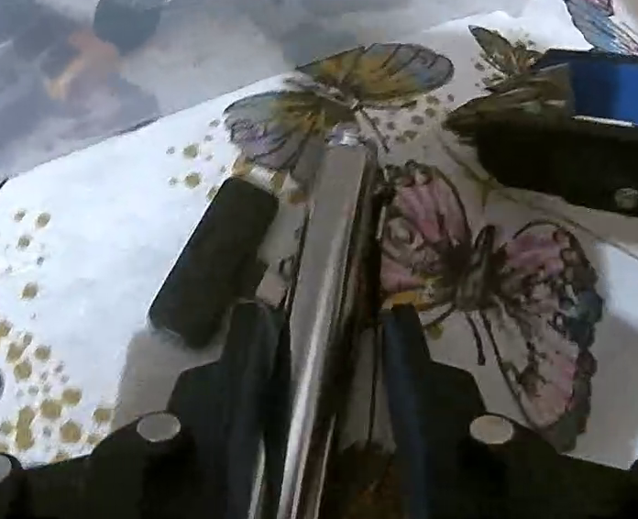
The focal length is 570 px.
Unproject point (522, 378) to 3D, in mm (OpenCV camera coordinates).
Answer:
(49, 30, 129)

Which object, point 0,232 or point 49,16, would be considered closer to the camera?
point 49,16

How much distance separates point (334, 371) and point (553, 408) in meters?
0.06

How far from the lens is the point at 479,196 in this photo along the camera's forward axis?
0.15 m

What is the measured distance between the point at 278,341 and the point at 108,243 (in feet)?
0.16

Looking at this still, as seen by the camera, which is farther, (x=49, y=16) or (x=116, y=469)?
(x=49, y=16)

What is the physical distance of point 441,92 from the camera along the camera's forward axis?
167 millimetres

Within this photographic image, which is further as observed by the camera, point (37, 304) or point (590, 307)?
point (590, 307)

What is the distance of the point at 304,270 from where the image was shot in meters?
0.12

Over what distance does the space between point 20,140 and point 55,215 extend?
21 millimetres

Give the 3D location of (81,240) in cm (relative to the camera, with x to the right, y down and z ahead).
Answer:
(-5.8, -0.3, 12.8)

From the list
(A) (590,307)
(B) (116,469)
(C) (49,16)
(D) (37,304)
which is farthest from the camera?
(A) (590,307)

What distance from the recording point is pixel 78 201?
0.13 meters

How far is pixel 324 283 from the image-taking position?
12.1 centimetres

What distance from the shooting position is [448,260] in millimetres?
142

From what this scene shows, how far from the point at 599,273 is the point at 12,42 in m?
0.16

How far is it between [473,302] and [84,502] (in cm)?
10.2

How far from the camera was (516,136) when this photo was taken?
11.5 cm

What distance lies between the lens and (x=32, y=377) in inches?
4.45

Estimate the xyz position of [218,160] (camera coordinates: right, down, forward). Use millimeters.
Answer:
(-26, -26, 143)

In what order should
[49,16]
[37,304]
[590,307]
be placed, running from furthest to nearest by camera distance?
[590,307], [37,304], [49,16]

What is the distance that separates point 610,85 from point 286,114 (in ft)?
0.30

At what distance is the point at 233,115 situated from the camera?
151mm
